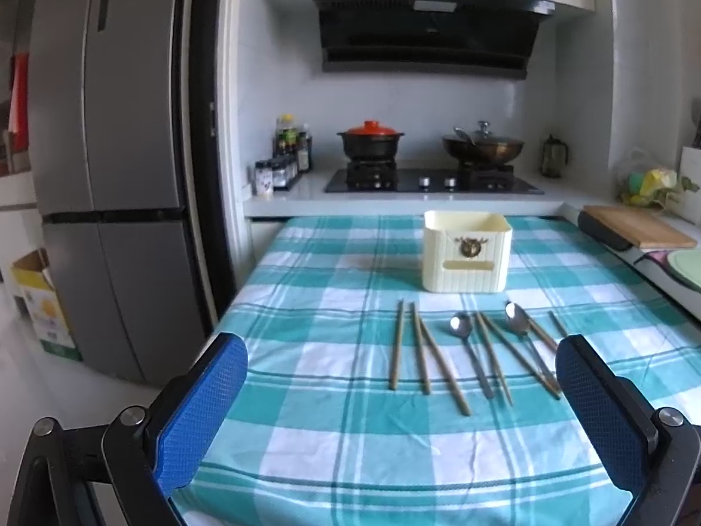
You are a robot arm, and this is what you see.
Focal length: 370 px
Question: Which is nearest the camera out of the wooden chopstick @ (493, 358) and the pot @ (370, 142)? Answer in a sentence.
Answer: That would be the wooden chopstick.

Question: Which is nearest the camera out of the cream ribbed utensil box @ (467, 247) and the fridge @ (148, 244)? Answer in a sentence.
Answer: That would be the cream ribbed utensil box.

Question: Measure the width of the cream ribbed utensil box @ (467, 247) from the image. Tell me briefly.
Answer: About 161 millimetres, judging by the image.

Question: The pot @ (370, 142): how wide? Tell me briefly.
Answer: Maybe 202 millimetres.

